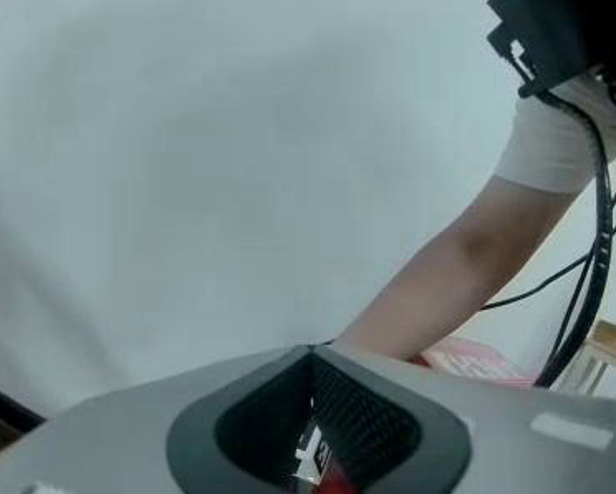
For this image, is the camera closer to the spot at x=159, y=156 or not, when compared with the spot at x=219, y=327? yes
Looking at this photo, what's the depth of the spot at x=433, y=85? 35.7 cm
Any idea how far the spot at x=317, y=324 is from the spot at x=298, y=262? 10.8 cm
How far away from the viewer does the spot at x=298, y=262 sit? 36.8 cm
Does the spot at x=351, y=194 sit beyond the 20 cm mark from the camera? yes
